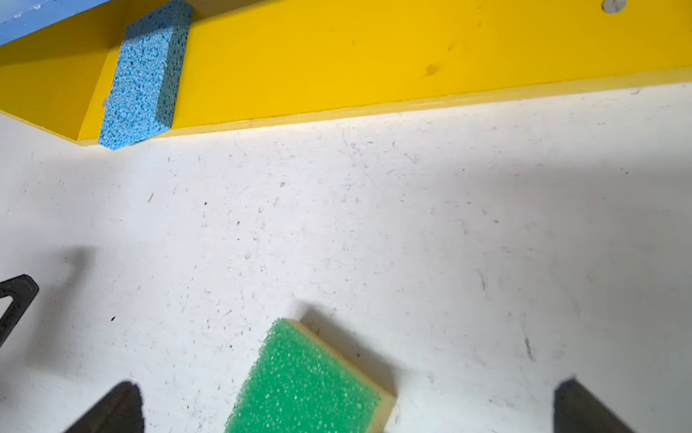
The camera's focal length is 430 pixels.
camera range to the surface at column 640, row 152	7.2 inches
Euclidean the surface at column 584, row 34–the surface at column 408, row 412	7.2 inches
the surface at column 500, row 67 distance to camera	8.3 inches
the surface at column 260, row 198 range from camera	11.5 inches
